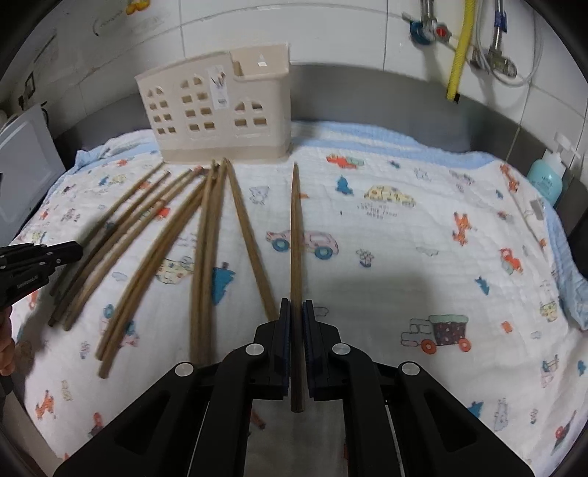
### Is the spot at (325, 423) more in the foreground than the cartoon-print cloth @ (404, 257)?
A: Yes B: No
A: Yes

### Given the spot at (295, 421) and the beige house-shaped utensil holder @ (217, 117), return the one farther from the camera.
A: the spot at (295, 421) B: the beige house-shaped utensil holder @ (217, 117)
B: the beige house-shaped utensil holder @ (217, 117)

### What's the difference between how far the spot at (243, 301) is and how far the spot at (286, 325) is from the camera?
A: 10.5 cm B: 2.5 cm C: 5.1 cm
C: 5.1 cm

### What depth would a depth sensor at the camera report for the spot at (297, 339)?
A: 6.5 cm B: 3.6 cm C: 11.7 cm
C: 11.7 cm

### Pick the nearer of the spot at (426, 128) and the spot at (351, 231).
A: the spot at (351, 231) B: the spot at (426, 128)
A: the spot at (351, 231)

